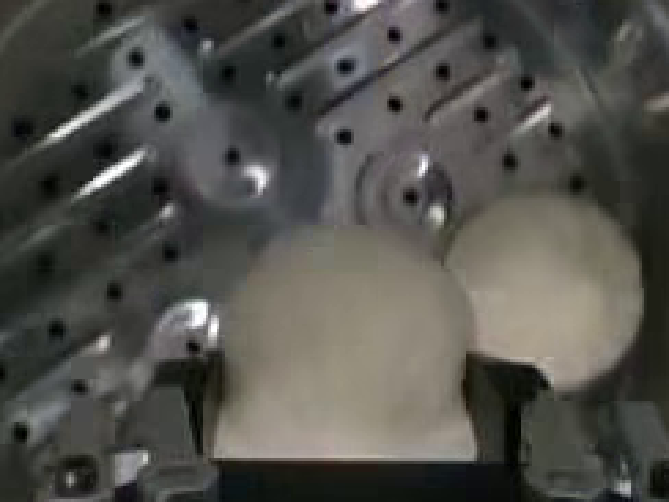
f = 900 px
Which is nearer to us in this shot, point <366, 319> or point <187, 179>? The closer one is point <366, 319>.
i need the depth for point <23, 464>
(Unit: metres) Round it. That's 0.32m.
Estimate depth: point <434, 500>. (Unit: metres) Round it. Approximately 0.16m.
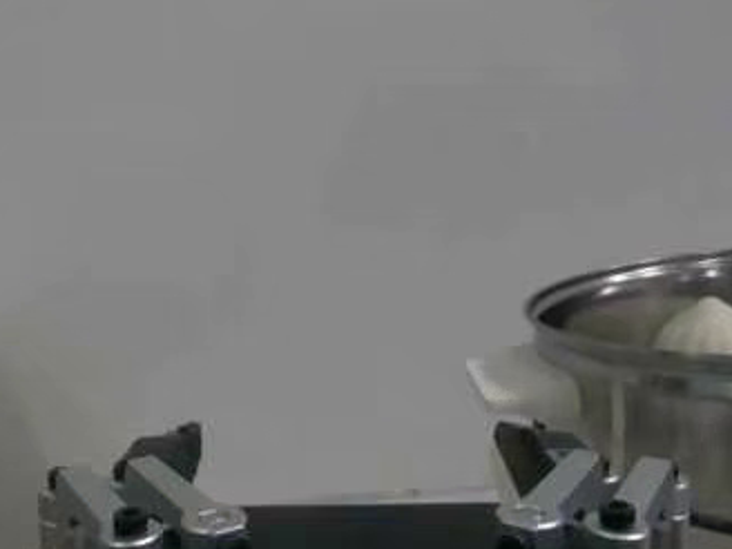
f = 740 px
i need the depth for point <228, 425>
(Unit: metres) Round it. That's 0.67m.
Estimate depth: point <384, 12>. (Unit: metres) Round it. Approximately 0.62m.
